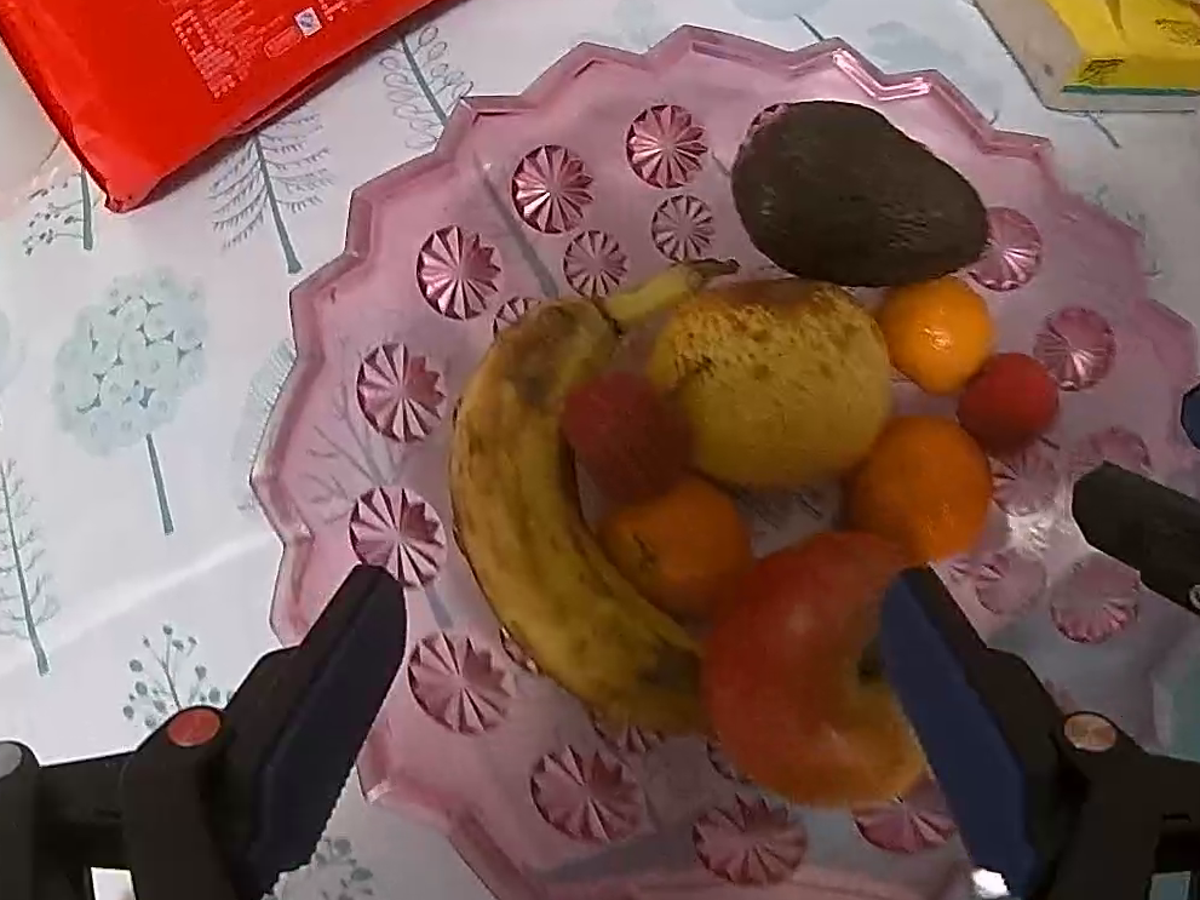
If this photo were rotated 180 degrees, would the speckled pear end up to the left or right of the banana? left
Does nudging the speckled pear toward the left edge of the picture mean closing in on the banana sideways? yes
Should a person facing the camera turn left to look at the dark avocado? yes
